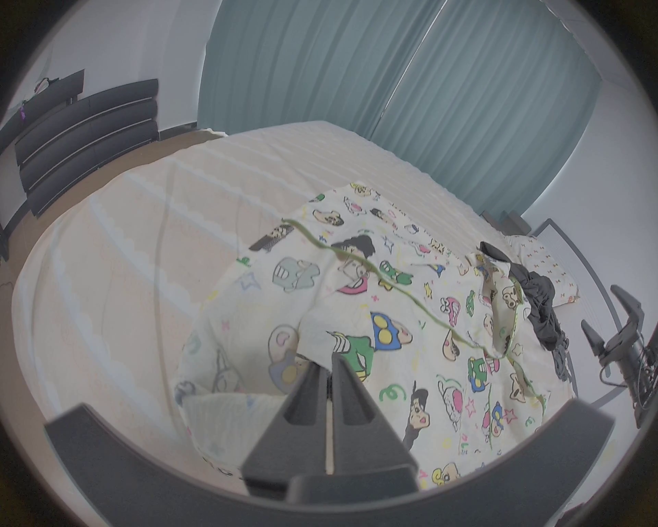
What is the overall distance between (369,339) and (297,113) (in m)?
1.628

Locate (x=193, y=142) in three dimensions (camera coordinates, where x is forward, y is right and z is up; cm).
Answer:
(116.1, -120.4, 108.1)

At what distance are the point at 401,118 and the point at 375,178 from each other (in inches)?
41.10

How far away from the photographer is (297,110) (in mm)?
1125

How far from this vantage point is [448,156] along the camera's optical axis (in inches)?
42.93

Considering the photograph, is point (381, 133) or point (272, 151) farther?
point (381, 133)

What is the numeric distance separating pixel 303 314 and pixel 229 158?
32.2cm

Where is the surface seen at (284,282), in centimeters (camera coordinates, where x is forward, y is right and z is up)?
(16.0, -3.9, -1.8)

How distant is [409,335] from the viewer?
0.514 ft

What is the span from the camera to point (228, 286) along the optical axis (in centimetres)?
13.8

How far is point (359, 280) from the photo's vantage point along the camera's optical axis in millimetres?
179

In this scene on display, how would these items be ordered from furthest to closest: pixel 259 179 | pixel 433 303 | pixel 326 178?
pixel 326 178 → pixel 259 179 → pixel 433 303

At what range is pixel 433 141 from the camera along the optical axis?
3.452ft

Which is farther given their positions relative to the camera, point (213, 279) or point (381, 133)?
point (381, 133)

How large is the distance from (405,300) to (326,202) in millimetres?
188

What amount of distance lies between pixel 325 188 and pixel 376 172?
30.3 centimetres

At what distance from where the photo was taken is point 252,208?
211 mm

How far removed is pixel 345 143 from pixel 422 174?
562 mm

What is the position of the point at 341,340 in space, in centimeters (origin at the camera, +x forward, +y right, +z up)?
(11.5, 0.9, -5.3)

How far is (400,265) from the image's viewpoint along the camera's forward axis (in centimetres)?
23.2

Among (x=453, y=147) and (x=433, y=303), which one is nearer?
(x=433, y=303)

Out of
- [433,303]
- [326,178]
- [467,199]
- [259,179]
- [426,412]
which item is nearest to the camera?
[426,412]

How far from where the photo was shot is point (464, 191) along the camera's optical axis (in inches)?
48.55
